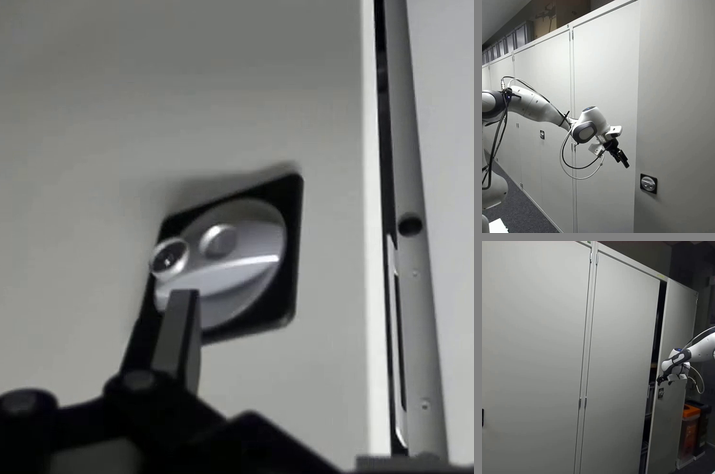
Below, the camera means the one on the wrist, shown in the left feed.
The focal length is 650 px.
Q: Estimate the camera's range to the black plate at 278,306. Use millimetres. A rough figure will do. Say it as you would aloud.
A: Two hundred eighty-one millimetres.
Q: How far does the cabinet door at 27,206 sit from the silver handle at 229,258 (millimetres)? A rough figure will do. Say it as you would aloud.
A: Two hundred thirty-one millimetres.
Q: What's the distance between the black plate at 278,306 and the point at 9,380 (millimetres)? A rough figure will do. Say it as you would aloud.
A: One hundred seventy-five millimetres.
